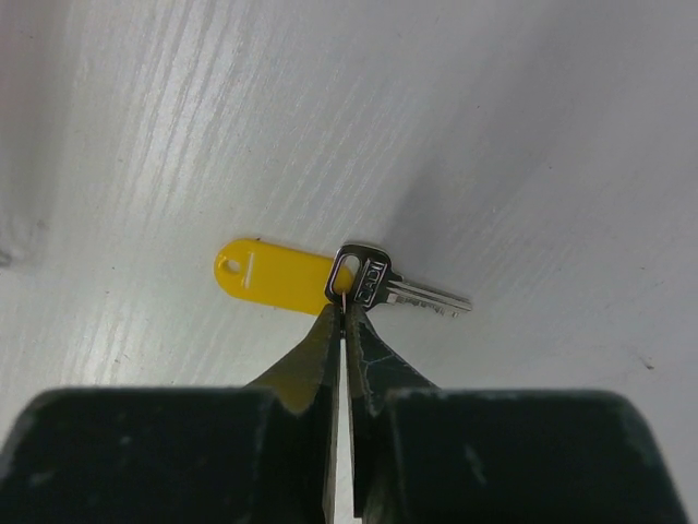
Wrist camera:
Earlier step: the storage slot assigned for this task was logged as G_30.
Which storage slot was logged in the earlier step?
The storage slot logged was G_30.
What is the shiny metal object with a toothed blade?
A key
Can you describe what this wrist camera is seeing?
A dark two-fingered gripper points down at a pale surface where a metal key and a yellow plastic tag lie together. The gripper's tips are right by the key's head. Part of something blurry shows at the left edge.
what depth is the surface at (562,92) at
In cm, please.
12.3
The surface at (115,18) vs the yellow oval tag @ (269,273): is the first one farther from the camera? Write 1 for yes and 0 for no.
0
Along the viewing direction, how far away is the silver key @ (406,288), in cm?
15.1
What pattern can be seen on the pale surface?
Fine wood-grain-like streaks
